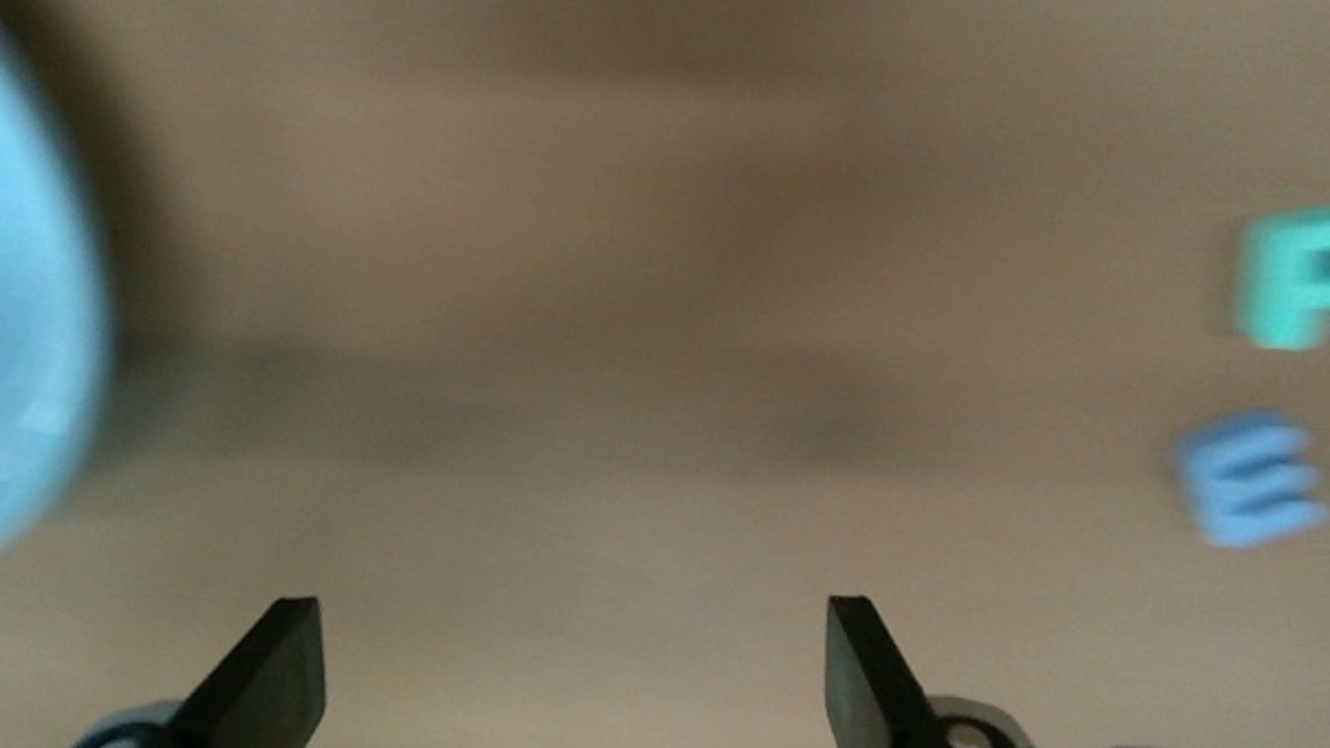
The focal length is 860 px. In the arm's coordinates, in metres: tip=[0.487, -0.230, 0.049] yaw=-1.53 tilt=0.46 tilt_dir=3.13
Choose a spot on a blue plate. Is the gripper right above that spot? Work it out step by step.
Blue plate: pixel (14, 298)
Spot straight below the gripper: (594, 428)
Error right in the picture ≈ -0.125 m
Error up in the picture ≈ 0.042 m
Picture right, in the arm's axes = (cos(yaw), sin(yaw)) = (cos(-1.53), sin(-1.53)) = (0.041, -0.999)
Picture up, in the arm's axes = (-sin(yaw), cos(yaw)) = (0.999, 0.041)
Move = error right * picture right + error up * picture up = -0.125 * (0.041, -0.999) + 0.042 * (0.999, 0.041) = (0.037, 0.127) m
New position = tip + move = (0.487, -0.230) + (0.037, 0.127) = (0.524, -0.103) m
Length of the move = sqrt(0.037^2 + 0.127^2) = 0.132 m
Lined up (within 0.02 m)? 0.132 >= 0.02, so no
